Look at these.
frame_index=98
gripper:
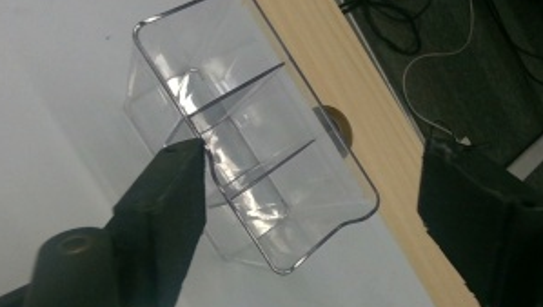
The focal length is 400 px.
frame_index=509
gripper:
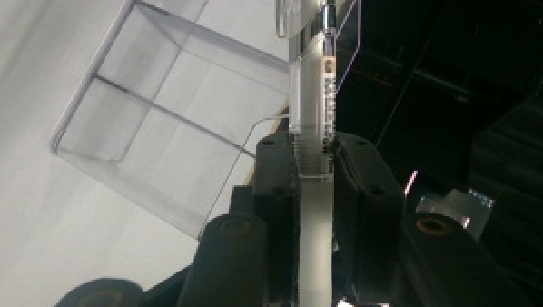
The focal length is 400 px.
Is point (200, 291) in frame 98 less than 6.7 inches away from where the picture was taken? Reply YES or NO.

NO

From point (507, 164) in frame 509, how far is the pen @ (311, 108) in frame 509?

Around 156.7 inches.

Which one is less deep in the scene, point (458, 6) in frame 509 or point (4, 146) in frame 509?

Point (4, 146) in frame 509, by the look of it.

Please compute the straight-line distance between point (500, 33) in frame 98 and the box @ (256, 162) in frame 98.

About 59.0 inches apart.

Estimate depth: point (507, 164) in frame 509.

Estimated at 136.4 inches.

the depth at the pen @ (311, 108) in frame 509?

Its depth is about 3.2 inches.

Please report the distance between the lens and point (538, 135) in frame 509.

That's 136.6 inches.

